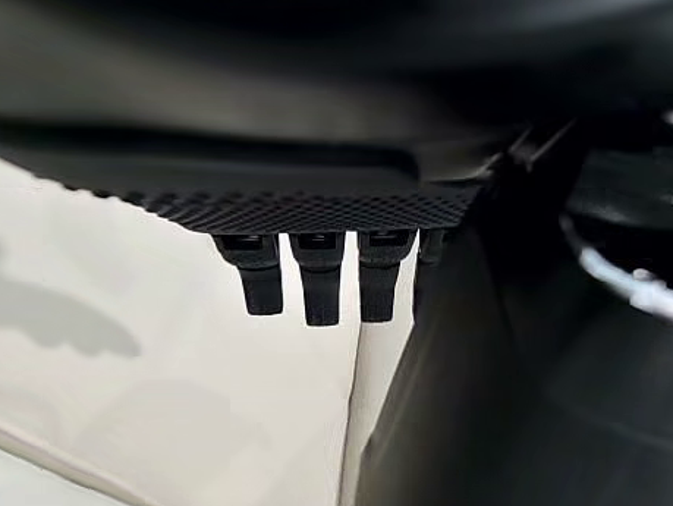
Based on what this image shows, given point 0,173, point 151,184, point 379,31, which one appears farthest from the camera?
point 0,173

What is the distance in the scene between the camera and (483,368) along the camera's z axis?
67 mm

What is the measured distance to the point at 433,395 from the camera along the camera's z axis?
0.245 feet

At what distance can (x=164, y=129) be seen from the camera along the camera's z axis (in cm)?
6.1

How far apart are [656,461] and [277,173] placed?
6.6cm

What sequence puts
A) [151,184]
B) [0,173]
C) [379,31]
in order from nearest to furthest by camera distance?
[379,31] < [151,184] < [0,173]

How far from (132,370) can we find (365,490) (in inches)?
10.24

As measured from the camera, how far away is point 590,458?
5.9 cm

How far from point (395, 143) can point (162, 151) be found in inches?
1.29

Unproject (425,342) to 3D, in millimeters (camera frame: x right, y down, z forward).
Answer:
(16, 16, 78)

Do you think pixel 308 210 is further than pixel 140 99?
Yes

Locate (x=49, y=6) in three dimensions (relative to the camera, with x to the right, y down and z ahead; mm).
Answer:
(-30, -26, 49)

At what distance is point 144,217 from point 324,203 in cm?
27.8

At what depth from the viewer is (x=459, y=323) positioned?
0.070 metres

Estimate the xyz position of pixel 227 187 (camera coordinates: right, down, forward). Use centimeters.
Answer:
(-1.8, -1.1, 7.3)

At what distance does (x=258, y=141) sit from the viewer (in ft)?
0.206

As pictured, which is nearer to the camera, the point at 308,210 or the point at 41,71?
the point at 41,71

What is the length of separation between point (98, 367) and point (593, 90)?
30.9 centimetres

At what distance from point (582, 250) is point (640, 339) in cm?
1.3

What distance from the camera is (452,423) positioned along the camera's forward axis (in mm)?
71

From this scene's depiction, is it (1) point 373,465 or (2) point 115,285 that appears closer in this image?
(1) point 373,465

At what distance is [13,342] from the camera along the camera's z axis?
246mm

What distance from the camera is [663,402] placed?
2.13 inches
